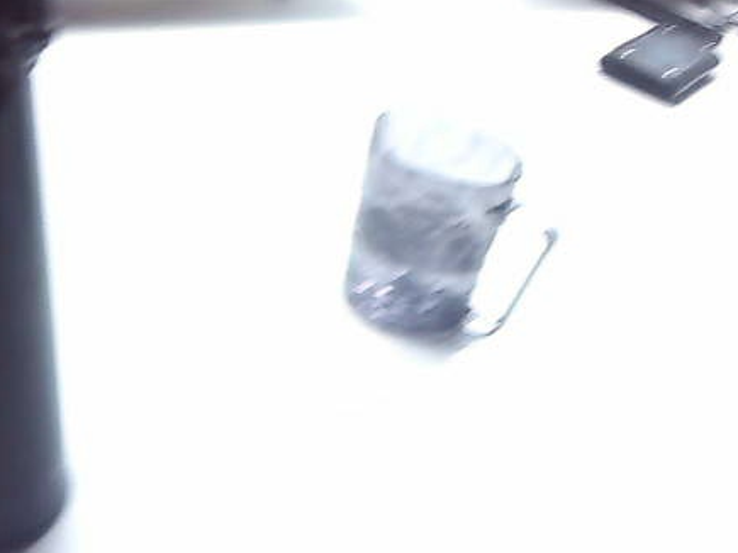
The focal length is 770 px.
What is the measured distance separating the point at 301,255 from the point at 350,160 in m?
0.13

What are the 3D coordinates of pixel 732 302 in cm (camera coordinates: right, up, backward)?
(23.2, -1.7, -50.0)

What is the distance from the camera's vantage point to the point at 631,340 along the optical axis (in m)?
0.44

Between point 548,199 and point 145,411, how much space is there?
345mm

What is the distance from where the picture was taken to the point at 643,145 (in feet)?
2.22

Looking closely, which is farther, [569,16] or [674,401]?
[569,16]

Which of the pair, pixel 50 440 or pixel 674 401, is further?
pixel 674 401

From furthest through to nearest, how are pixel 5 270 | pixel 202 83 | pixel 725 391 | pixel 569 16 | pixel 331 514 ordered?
pixel 569 16
pixel 202 83
pixel 725 391
pixel 331 514
pixel 5 270

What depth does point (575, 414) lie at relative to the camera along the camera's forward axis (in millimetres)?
379

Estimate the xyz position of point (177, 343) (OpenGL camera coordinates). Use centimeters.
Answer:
(-9.0, -3.1, -35.7)

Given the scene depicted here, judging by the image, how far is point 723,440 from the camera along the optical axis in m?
0.39

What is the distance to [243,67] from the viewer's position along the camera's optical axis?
0.62 meters

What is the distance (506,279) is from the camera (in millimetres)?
464

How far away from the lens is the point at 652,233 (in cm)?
55.2

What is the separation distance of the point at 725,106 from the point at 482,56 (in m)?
0.26

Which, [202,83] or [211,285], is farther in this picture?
[202,83]

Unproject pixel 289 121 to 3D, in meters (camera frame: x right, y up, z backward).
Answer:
(-0.058, 0.113, -0.564)

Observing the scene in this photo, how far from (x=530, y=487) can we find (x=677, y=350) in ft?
0.53

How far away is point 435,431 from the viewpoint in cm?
34.8

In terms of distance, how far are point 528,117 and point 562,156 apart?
6.6 centimetres

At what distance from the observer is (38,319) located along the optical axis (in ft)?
0.70

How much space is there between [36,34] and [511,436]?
26.4 cm

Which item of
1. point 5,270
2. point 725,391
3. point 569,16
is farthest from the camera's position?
point 569,16
